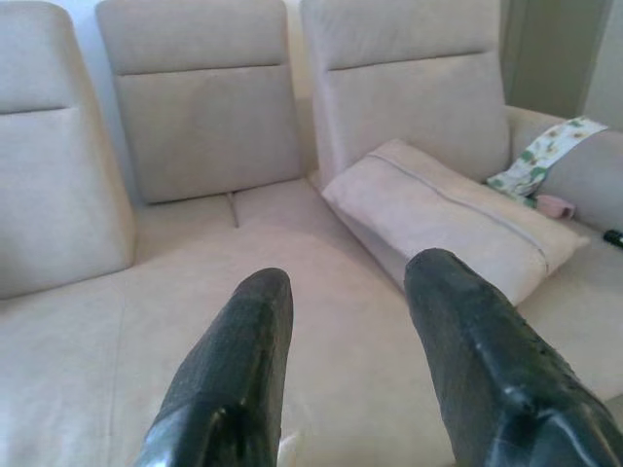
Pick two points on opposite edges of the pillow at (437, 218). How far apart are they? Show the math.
Real span ≈ 50.6 cm
Edge pixels: (345, 170), (546, 275)
Span in the image = √((546 - 345)² + (275 - 170)²) = 227 px
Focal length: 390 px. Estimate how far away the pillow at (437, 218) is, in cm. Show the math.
Distance = focal length · real span / span in the image = 390 · 50.6 / 227 = 86.9 cm
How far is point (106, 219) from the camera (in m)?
0.913
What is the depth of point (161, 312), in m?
0.794
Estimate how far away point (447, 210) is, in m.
0.833
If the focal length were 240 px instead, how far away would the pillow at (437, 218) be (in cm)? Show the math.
Distance = focal length · real span / span in the image = 240 · 50.6 / 227 = 53.5 cm
